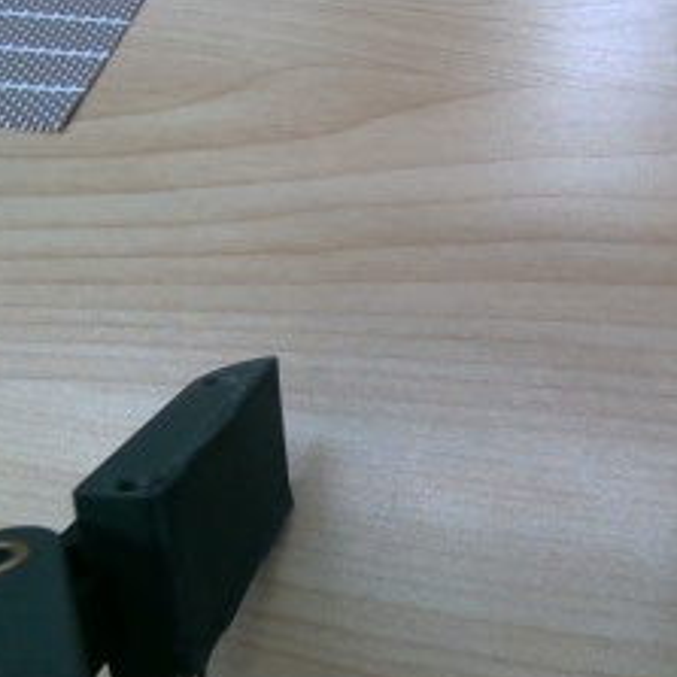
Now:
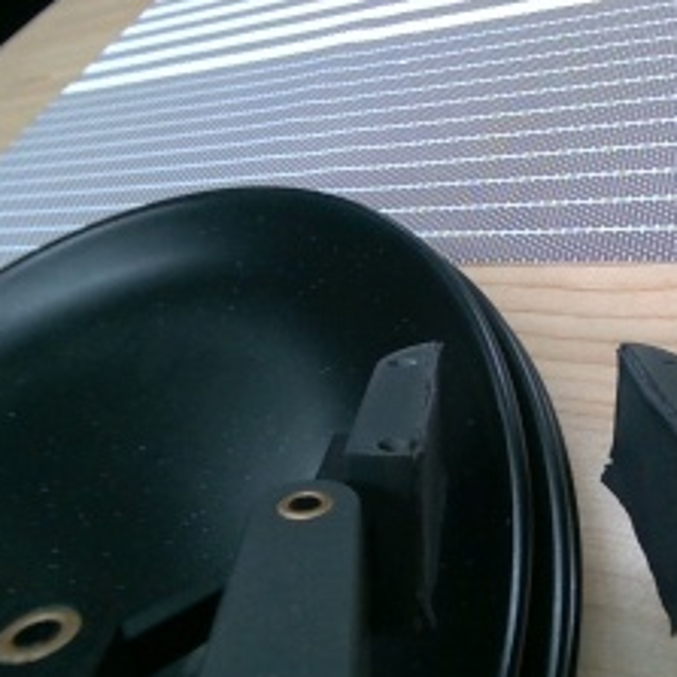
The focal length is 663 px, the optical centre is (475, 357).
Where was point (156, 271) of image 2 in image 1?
out of view
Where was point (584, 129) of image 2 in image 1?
out of view
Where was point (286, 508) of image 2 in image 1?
on the gripper
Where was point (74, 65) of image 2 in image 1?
out of view
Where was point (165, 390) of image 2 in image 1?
out of view
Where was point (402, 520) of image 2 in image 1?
on the gripper
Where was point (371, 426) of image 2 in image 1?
on the gripper
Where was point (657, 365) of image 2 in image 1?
on the gripper
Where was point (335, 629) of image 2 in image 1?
on the gripper
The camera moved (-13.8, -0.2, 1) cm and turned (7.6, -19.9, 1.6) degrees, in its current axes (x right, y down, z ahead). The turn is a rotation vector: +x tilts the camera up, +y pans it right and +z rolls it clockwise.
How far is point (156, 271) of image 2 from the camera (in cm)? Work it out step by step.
Same point in image 1: out of view, so can't triangulate
Depth by eye ≈ 19.6 cm
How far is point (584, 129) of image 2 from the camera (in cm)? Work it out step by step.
Same point in image 1: out of view, so can't triangulate
Depth by eye ≈ 22.9 cm
